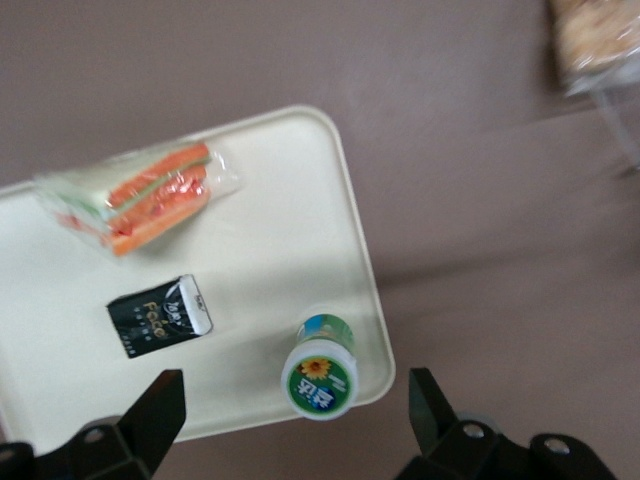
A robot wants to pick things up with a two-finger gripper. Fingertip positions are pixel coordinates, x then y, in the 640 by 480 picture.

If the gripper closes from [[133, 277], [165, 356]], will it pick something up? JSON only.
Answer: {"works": true}

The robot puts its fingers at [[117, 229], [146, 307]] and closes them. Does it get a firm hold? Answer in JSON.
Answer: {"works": false, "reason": "finger_hits_object"}

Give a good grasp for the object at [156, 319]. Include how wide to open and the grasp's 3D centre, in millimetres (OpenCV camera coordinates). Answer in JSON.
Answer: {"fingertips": [[148, 273], [179, 349]], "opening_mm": 75, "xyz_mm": [-146, 65, 349]}

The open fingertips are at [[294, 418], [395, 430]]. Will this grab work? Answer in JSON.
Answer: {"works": false, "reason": "misses"}

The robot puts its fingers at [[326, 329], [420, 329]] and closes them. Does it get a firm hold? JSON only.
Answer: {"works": false, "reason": "finger_hits_object"}

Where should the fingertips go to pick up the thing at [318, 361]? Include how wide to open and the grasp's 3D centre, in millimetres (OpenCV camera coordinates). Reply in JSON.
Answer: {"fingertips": [[273, 358], [371, 372]], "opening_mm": 77, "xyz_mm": [-2, 97, 298]}

